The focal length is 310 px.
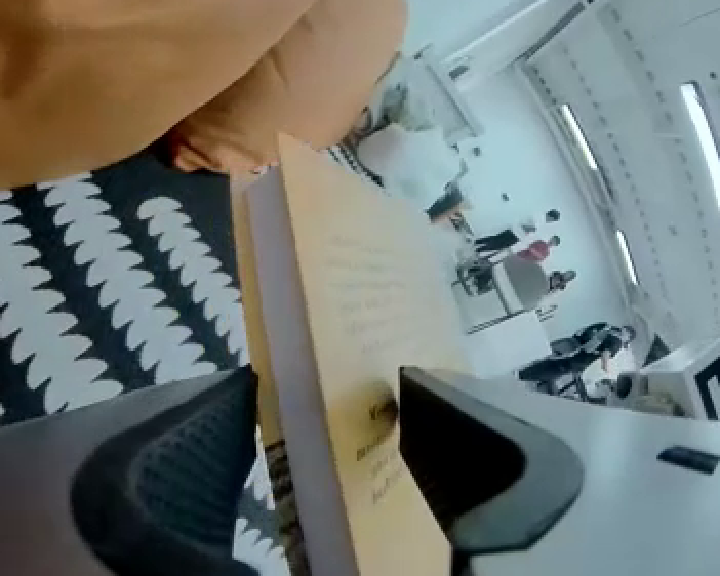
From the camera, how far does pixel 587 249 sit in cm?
501.8

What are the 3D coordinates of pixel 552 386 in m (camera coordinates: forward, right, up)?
(3.528, 2.314, -1.256)

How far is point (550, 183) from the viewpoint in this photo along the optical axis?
4757 mm

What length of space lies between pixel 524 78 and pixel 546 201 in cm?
215.4

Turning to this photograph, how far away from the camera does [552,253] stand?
5.208 m

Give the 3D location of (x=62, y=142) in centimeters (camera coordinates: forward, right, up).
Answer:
(13.0, -18.9, 8.3)

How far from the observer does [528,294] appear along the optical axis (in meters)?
2.357

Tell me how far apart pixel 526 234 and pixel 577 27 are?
10.973 feet

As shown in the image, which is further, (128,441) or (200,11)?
(200,11)

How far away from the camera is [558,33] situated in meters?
3.005

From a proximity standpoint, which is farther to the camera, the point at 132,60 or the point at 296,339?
the point at 132,60

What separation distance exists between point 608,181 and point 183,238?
641.1 centimetres

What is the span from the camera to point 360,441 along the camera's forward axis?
0.313 feet

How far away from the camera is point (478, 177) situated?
192.81 inches

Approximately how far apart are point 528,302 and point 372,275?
8.688 ft

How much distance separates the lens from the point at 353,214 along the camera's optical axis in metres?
0.114

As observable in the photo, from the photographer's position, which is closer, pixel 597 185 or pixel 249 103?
pixel 249 103

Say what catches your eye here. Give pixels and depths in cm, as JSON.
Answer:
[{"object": "book", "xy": [360, 306], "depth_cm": 10.8}]
